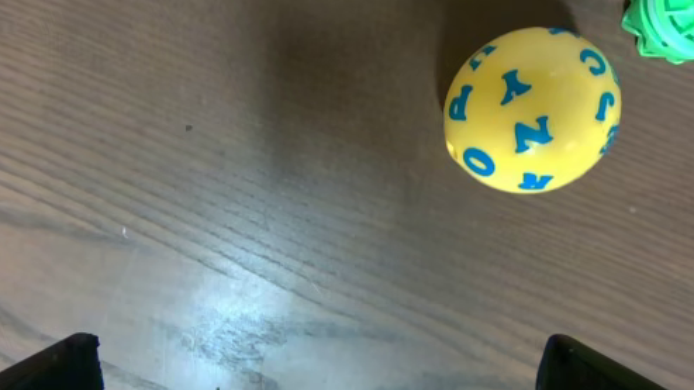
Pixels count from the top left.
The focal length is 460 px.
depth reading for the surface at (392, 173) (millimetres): 228
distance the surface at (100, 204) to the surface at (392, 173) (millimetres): 147
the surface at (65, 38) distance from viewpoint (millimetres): 212
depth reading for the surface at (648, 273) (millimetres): 241
